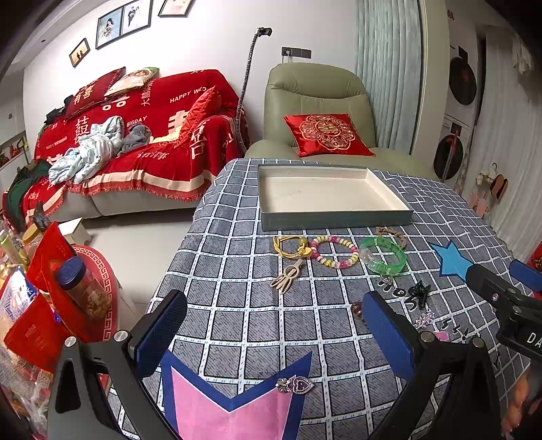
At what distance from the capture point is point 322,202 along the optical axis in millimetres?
397

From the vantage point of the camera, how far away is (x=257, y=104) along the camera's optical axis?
1.51m

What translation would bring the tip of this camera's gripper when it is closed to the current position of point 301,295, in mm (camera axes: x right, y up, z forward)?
(33, -41, 105)

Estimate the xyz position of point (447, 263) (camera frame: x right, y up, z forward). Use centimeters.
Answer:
(30.5, -5.6, 26.9)

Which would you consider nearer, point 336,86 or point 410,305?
point 410,305

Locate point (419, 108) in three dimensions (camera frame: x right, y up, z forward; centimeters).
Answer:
(95.6, 80.5, 93.7)

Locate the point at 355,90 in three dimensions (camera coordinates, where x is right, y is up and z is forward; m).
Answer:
(0.580, 1.005, 1.154)

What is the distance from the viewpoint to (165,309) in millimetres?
83

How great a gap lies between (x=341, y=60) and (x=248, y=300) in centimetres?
205.7

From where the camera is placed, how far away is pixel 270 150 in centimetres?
86.0

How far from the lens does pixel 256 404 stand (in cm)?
13.8

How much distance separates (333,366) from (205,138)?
3.176ft

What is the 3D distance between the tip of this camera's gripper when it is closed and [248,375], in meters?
0.11

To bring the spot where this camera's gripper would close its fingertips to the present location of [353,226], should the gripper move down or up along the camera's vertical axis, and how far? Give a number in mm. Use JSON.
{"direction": "up", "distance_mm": 43}

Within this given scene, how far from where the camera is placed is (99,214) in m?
1.06

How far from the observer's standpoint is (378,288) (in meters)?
0.24

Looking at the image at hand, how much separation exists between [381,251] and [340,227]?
0.266ft

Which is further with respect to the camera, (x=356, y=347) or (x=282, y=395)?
(x=356, y=347)

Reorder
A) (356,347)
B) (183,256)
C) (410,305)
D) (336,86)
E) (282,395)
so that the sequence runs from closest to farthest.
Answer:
(282,395) → (356,347) → (410,305) → (183,256) → (336,86)

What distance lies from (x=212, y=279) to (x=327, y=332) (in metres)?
0.15

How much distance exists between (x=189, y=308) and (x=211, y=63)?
188.0cm

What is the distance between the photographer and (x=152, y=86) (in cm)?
113.1

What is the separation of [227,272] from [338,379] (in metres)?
0.19

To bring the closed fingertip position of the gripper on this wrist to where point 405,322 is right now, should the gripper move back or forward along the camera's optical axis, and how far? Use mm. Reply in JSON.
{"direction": "back", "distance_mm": 59}

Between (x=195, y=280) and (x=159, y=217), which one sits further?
(x=159, y=217)

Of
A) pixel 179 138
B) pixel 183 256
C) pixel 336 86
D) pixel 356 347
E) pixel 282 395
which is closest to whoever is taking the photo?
pixel 282 395

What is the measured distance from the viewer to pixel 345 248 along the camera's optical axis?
301 mm
